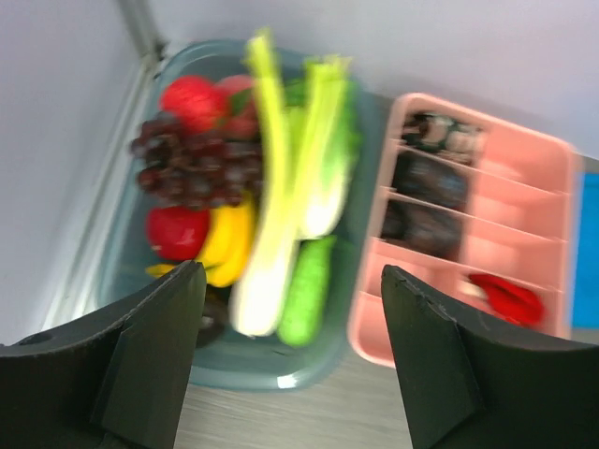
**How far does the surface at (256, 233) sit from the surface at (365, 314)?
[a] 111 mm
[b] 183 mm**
b

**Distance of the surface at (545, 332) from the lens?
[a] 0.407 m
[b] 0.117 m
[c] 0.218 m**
a

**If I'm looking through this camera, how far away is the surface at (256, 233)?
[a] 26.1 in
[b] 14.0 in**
b

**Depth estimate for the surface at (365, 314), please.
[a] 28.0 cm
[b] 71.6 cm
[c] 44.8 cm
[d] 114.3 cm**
c

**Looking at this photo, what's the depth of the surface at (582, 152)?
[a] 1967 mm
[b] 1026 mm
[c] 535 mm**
c

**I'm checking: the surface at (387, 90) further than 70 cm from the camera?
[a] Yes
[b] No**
b

